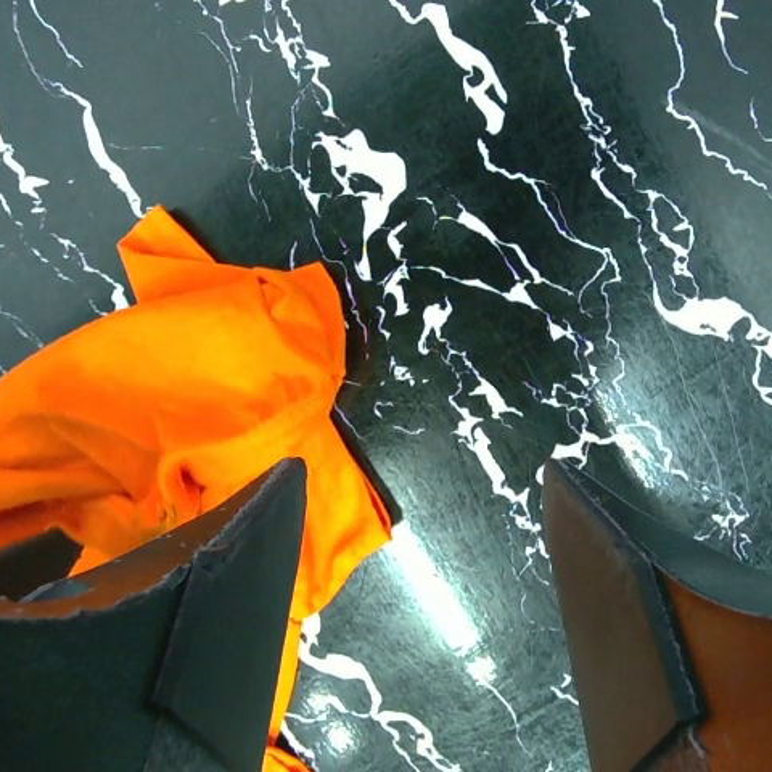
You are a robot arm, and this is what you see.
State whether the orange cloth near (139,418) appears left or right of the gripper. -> left
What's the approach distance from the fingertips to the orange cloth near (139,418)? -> 2.9 inches
